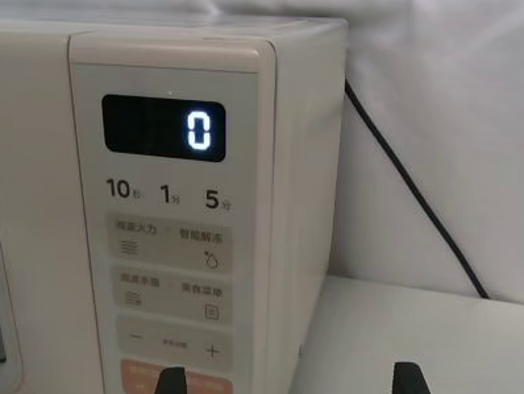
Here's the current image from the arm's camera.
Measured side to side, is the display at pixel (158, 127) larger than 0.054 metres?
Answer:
nope
